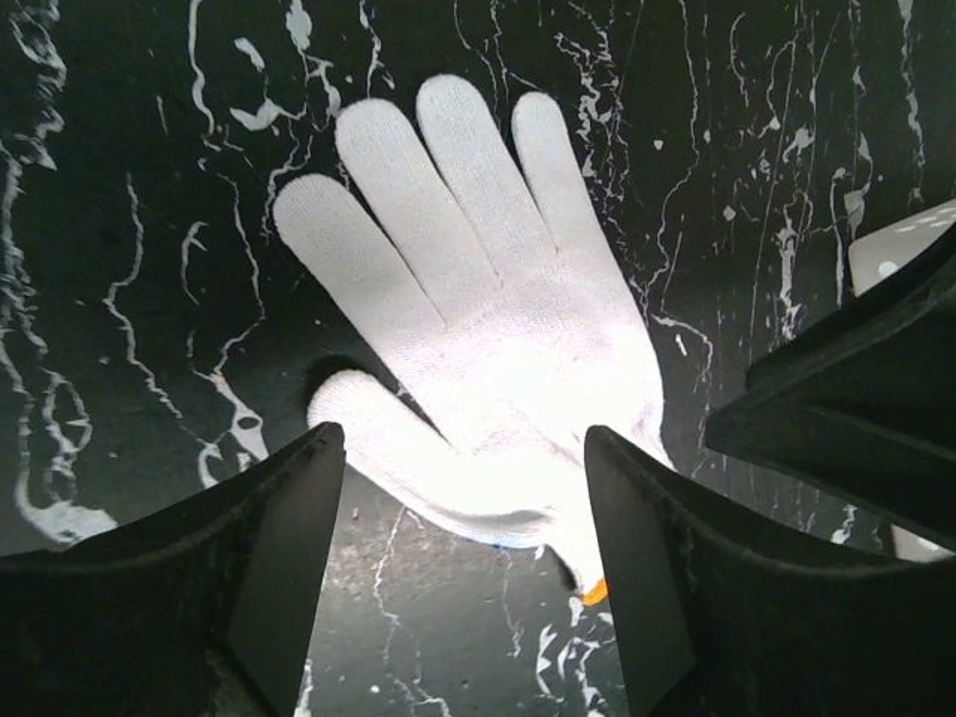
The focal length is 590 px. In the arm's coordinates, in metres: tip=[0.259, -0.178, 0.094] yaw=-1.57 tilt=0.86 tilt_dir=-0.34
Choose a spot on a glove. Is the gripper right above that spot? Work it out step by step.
Glove: at (496, 306)
Spot straight below the gripper: (392, 398)
Error right in the image ~ 0.041 m
Error up in the image ~ 0.035 m
Image right, in the arm's axes = (cos(yaw), sin(yaw)) = (cos(-1.57), sin(-1.57)) = (0.001, -1.000)
Image up, in the arm's axes = (-sin(yaw), cos(yaw)) = (1.000, 0.001)
Move = error right * image right + error up * image up = 0.041 * (0.001, -1.000) + 0.035 * (1.000, 0.001) = (0.035, -0.041) m
New position = tip + move = (0.259, -0.178) + (0.035, -0.041) = (0.294, -0.219) m
Distance to move = sqrt(0.035**2 + (-0.041)**2) = 0.054 m
Lined up (within 0.02 m)? 0.054 >= 0.02, so no
